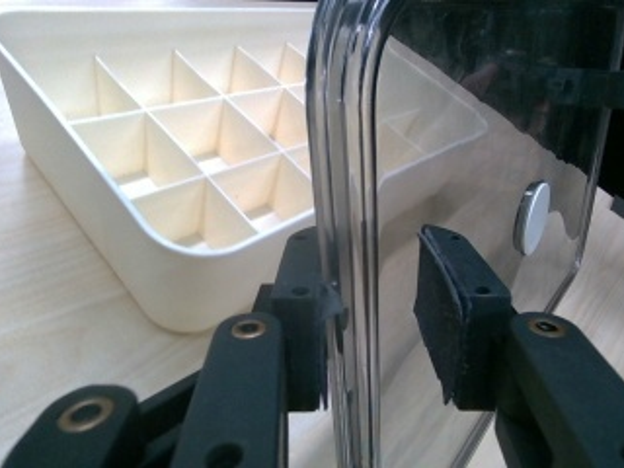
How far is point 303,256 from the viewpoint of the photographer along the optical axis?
92mm

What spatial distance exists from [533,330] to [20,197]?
0.914 ft

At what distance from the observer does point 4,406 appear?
183 mm

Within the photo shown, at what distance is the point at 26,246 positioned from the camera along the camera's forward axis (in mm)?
233

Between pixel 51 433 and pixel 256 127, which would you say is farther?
pixel 256 127

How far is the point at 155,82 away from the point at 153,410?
308mm

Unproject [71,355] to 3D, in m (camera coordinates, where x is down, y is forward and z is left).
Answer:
(0.057, 0.203, 0.113)

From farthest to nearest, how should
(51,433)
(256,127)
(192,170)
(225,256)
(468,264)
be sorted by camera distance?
1. (256,127)
2. (192,170)
3. (225,256)
4. (468,264)
5. (51,433)

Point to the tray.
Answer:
(47, 108)

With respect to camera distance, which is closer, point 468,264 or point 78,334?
point 468,264

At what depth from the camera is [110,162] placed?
0.877 feet

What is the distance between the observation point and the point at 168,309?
8.09 inches

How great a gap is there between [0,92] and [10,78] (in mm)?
103

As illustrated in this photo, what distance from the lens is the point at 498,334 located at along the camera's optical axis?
75 mm

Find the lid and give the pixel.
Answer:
(476, 117)

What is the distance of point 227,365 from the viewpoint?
0.209 feet

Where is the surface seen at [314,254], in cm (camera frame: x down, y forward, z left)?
(0.4, 9.2, -0.1)

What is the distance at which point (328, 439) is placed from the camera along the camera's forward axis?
0.21 meters
